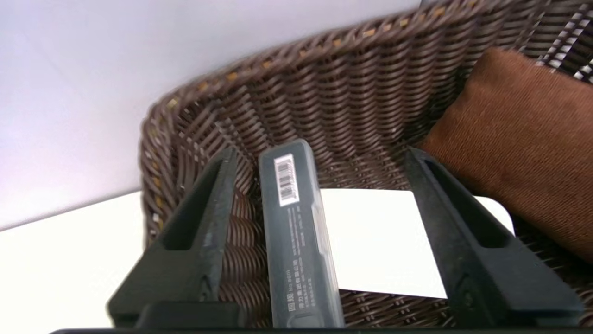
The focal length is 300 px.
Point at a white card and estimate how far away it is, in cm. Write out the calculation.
Pixel: (380, 241)
Edges: (373, 189), (392, 293)
Apparent span = sqrt((392 - 373)^2 + (293 - 189)^2) = 106 px
Actual span ≈ 5.9 cm
Distance = focal length * actual span / apparent span = 300 * 5.9 / 106 = 16.7 cm
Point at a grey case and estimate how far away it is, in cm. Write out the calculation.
Pixel: (296, 241)
Edges: (266, 241), (327, 232)
Apparent span = sqrt((327 - 266)^2 + (241 - 232)^2) = 62 px
Actual span ≈ 3.5 cm
Distance = focal length * actual span / apparent span = 300 * 3.5 / 62 = 16.9 cm
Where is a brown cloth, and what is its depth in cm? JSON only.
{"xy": [519, 139], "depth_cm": 16.3}
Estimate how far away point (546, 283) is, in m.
0.065
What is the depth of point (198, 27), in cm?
15.0
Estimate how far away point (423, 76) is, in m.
0.196
